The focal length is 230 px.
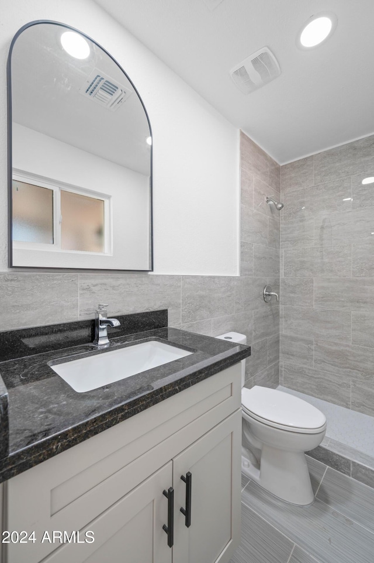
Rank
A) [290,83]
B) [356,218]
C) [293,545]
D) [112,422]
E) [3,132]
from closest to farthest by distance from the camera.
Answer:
[112,422] → [3,132] → [293,545] → [290,83] → [356,218]

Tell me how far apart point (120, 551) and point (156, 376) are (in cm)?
40

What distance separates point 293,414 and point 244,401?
274mm

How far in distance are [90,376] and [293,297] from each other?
2142 millimetres

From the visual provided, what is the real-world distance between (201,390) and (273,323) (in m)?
1.82

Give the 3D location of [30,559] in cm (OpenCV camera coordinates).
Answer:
(-28, 51, 42)

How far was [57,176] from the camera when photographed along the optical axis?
94cm

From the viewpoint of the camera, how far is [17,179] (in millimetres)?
835

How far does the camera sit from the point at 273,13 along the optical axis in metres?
1.10

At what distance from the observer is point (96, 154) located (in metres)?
1.06

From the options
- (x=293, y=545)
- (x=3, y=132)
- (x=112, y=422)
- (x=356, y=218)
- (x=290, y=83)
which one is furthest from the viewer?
(x=356, y=218)

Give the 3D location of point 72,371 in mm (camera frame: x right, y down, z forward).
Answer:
(-411, 321, 834)

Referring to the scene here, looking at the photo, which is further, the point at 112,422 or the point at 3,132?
the point at 3,132

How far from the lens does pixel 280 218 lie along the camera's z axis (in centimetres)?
249

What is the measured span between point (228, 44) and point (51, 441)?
1.82m

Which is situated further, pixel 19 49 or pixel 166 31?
pixel 166 31

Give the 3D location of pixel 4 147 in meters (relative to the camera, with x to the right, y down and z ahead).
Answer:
(-0.64, -0.47, 0.82)

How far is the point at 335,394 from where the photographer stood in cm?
213

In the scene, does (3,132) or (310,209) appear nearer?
(3,132)

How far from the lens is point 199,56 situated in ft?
4.30

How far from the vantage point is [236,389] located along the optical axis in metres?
0.94

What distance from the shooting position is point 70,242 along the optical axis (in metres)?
0.97

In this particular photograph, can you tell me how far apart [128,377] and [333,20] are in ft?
5.99
